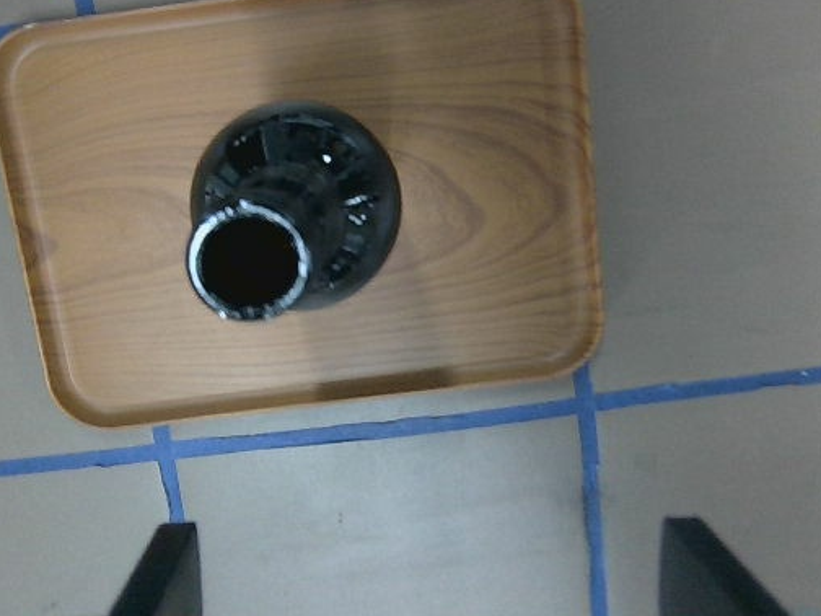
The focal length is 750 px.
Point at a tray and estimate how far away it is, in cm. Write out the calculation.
Location: (453, 61)
Edges: (19, 238), (590, 159)
Size in the image = sqrt((590 - 19)^2 + (238 - 159)^2) = 576 px
True size: about 31.4 cm
Depth = focal length * true size / size in the image = 750 * 31.4 / 576 = 40.9 cm
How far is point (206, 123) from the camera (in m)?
0.40
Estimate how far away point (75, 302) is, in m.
0.42
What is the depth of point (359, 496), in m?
0.44
